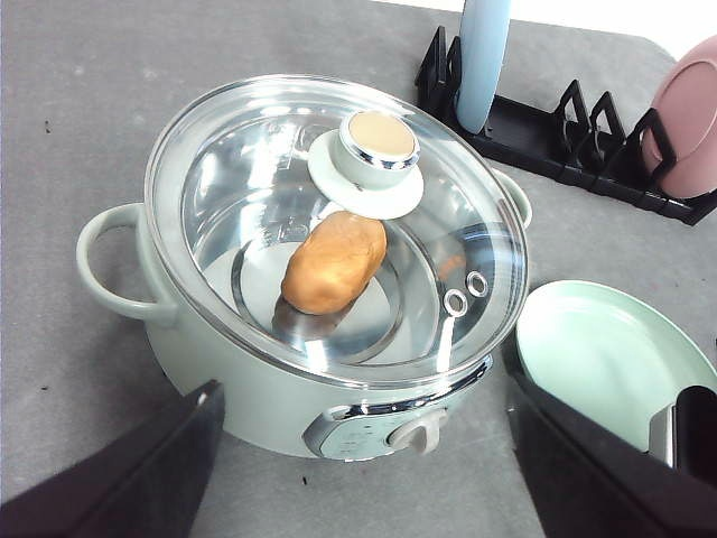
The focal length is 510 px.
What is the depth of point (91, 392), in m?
0.345
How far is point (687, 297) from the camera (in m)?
0.597
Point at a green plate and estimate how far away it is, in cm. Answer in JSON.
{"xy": [598, 348], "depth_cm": 50.5}
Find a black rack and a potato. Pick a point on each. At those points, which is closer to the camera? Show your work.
Black rack: pixel (561, 148), depth ~ 66.8 cm
Potato: pixel (329, 269), depth ~ 33.4 cm
Comparison: 33.4 < 66.8
Closer to the camera: potato
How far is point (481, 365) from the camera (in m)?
0.281
